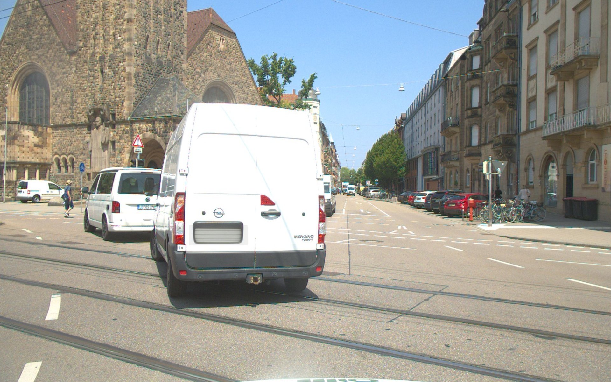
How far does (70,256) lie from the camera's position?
10.9 metres

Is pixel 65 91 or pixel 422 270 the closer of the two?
pixel 422 270

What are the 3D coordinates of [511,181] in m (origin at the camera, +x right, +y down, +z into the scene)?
(16.17, -0.49, 41.34)

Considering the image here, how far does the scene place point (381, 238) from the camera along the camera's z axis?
17.0 meters

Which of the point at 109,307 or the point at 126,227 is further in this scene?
the point at 126,227

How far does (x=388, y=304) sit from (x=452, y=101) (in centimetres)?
5833

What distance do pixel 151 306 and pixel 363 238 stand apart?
11.0m

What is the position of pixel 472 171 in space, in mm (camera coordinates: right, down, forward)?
(16731, -1592, 53081)

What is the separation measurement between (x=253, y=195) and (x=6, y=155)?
44915 mm

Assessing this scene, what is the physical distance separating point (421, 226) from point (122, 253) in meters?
15.6

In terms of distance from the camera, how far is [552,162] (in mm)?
34131

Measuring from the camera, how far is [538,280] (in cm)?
910

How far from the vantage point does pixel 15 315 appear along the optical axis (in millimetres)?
5999

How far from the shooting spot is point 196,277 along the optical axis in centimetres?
608

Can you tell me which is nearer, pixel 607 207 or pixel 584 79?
pixel 607 207

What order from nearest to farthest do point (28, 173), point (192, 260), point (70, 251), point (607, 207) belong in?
point (192, 260) → point (70, 251) → point (607, 207) → point (28, 173)

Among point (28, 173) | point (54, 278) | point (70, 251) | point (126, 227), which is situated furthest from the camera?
point (28, 173)

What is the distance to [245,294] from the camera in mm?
7013

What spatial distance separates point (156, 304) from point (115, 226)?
756 centimetres

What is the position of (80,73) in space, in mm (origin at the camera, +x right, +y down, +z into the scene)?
(-21050, -10029, 47092)

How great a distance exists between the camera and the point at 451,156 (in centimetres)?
6148

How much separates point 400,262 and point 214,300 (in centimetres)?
535

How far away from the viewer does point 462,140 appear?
57.3 m
